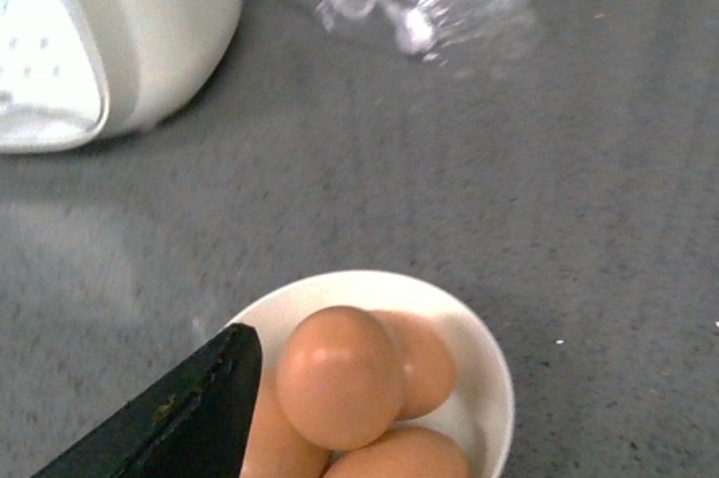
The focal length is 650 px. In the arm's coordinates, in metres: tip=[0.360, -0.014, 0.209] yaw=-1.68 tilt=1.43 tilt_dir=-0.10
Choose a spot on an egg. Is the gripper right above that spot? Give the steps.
Egg: at (340, 368)
Going straight down, the gripper lands: below the image
Offset right in the image ~ -0.048 m
Offset up in the image ~ 0.057 m
Image right, in the arm's axes = (cos(yaw), sin(yaw)) = (cos(-1.68), sin(-1.68)) = (-0.109, -0.994)
Image up, in the arm's axes = (-sin(yaw), cos(yaw)) = (0.994, -0.109)
Move = offset right * image right + offset up * image up = -0.048 * (-0.109, -0.994) + 0.057 * (0.994, -0.109) = (0.062, 0.041) m
New position = tip + move = (0.360, -0.014) + (0.062, 0.041) = (0.422, 0.027) m
Length of the move = sqrt(0.062**2 + 0.041**2) = 0.074 m
Lined up (within 0.02 m)? 0.074 >= 0.02, so no
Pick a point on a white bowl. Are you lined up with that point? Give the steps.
White bowl: at (475, 415)
Going straight down, the gripper lands: below the image
Offset right in the image ~ -0.007 m
Offset up in the image ~ 0.075 m
Image right, in the arm's axes = (cos(yaw), sin(yaw)) = (cos(-1.68), sin(-1.68)) = (-0.109, -0.994)
Image up, in the arm's axes = (-sin(yaw), cos(yaw)) = (0.994, -0.109)
Move = offset right * image right + offset up * image up = -0.007 * (-0.109, -0.994) + 0.075 * (0.994, -0.109) = (0.075, -0.001) m
New position = tip + move = (0.360, -0.014) + (0.075, -0.001) = (0.435, -0.015) m
Length of the move = sqrt(0.075**2 + (-0.001)**2) = 0.075 m
Lined up (within 0.02 m)? 0.075 >= 0.02, so no
